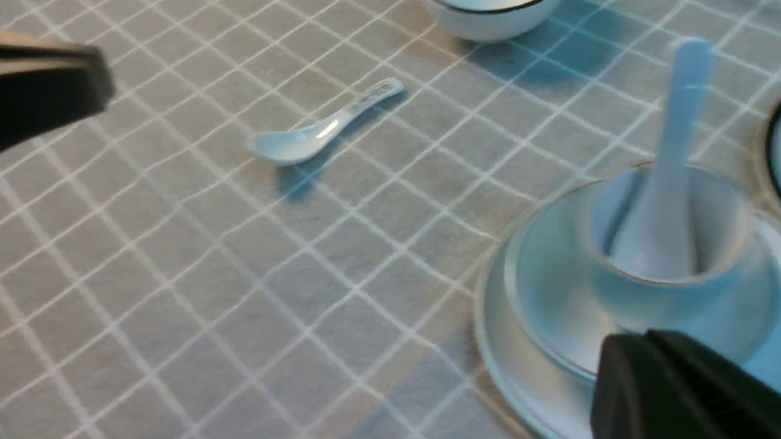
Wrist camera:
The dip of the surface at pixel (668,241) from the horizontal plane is 43°.
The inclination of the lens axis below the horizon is 52°.
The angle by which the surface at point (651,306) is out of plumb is 5°.
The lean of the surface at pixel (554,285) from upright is 42°.
